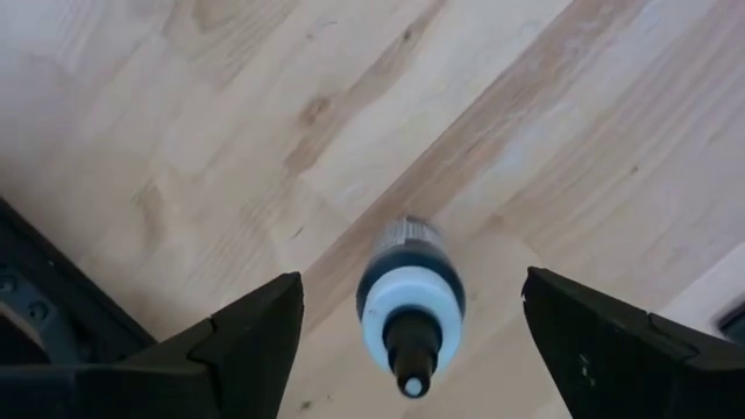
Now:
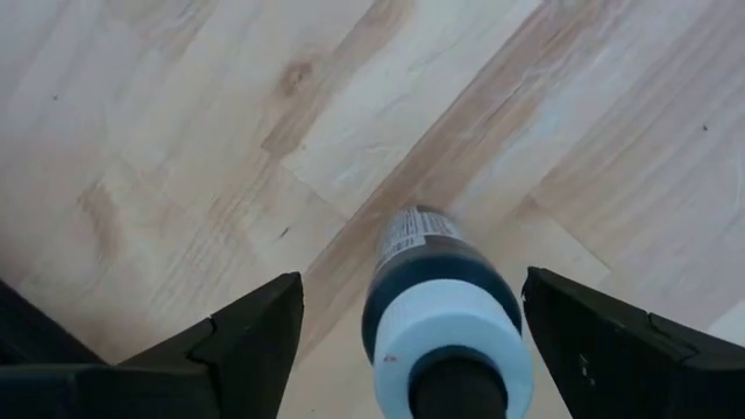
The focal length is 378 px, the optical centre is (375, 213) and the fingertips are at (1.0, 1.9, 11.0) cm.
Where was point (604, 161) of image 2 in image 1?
[556, 190]
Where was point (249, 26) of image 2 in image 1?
[281, 68]
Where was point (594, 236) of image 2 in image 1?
[546, 249]
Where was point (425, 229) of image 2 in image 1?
[407, 235]
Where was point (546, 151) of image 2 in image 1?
[511, 179]
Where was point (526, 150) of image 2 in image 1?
[496, 177]
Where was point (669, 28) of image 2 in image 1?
[609, 91]
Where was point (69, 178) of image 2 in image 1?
[127, 179]
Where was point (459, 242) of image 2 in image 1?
[428, 242]
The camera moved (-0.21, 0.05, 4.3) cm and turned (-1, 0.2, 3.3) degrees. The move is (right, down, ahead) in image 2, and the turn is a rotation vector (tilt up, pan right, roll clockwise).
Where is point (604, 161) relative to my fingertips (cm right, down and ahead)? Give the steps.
In image 1: (556, 190)
Lens distortion: small
Without the rotation = (556, 190) rotated by (1, -0.2, -3.3) degrees = (553, 173)
Parallax in x = 553 - 604 = -51 px
Pixels from centre = 553 - 375 = 178 px
Depth = (focal length · move right - pixels from centre · move ahead) / parallax = (378 · (-0.21) - 178 · 4.3) / (-51) = (-79.38 - 765.4) / (-51) = -844.78 / (-51) = 16.6 cm
Right of the camera = (x - centre x) · depth / focal length = (604 - 375) · 16.6 / 378 = 10.1 cm
Down from the camera = (y - centre y) · depth / focal length = (161 - 213) · 16.6 / 378 = -2.3 cm
From the fingertips = (right, down, depth) - fingertips = (10.1, -2.3, 16.6) - (1.0, 1.9, 11.0) = (9.1, -4.2, 5.6) cm
Is that point where the fingertips would close? no
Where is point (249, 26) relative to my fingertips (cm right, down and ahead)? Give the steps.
In image 1: (281, 68)
Lens distortion: small
Without the rotation = (281, 68) rotated by (1, -0.2, -3.3) degrees = (271, 66)
Parallax in y = 66 - 26 = 40 px
Pixels from centre = 66 - 213 = -147 px
Depth = (focal length · move down - pixels from centre · move ahead) / parallax = (378 · 0.05 - (-147) · 4.3) / 40 = (18.9 - (-632.1)) / 40 = 651 / 40 = 16.3 cm
Right of the camera ≈ -5.5 cm
Down from the camera ≈ -8.2 cm
From the fingertips = (right, down, depth) - fingertips = (-5.5, -8.2, 16.3) - (1.0, 1.9, 11.0) = (-6.5, -10.1, 5.3) cm
Is that point where the fingertips would close? no
